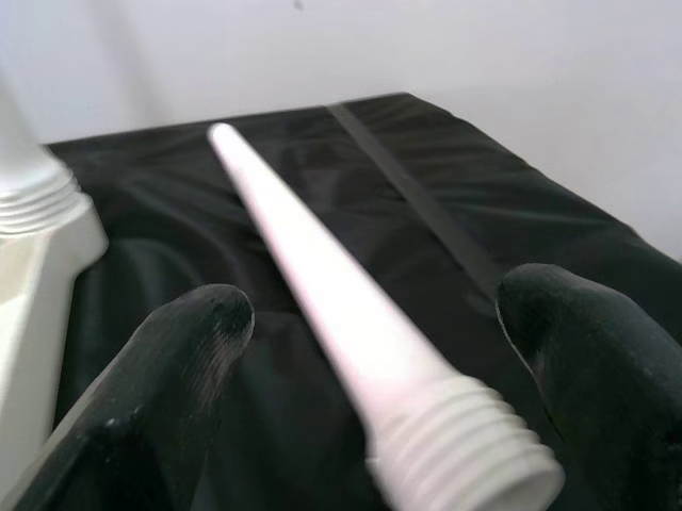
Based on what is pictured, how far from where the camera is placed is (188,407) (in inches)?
2.69

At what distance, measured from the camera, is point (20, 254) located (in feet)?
0.798

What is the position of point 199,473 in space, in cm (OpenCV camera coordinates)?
(-2.4, 3.8, 7.3)

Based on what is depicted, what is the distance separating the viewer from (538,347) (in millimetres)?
84

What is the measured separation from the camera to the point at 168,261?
25.7 centimetres

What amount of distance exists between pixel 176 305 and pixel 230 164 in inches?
10.61

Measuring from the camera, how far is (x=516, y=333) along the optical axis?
90 millimetres

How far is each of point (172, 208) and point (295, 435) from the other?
8.22 inches

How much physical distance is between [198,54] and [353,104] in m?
0.169

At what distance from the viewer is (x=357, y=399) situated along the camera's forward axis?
145 mm

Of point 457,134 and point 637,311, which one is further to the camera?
point 457,134

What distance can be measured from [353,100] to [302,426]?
1.283 feet

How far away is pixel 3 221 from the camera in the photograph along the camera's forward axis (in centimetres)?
24.4

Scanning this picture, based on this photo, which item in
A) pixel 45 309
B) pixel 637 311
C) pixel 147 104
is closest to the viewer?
pixel 637 311

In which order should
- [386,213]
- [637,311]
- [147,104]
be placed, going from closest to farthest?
1. [637,311]
2. [386,213]
3. [147,104]

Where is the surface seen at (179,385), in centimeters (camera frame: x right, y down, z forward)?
(-2.5, 2.1, 6.7)

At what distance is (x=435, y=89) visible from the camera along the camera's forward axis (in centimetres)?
44.3

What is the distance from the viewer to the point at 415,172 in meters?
0.354

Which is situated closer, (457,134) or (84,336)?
(84,336)

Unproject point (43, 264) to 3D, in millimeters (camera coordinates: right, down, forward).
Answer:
(-163, 8, 234)

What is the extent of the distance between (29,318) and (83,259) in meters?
0.072

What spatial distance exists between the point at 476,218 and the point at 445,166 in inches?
3.44

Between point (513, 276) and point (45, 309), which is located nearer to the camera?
point (513, 276)
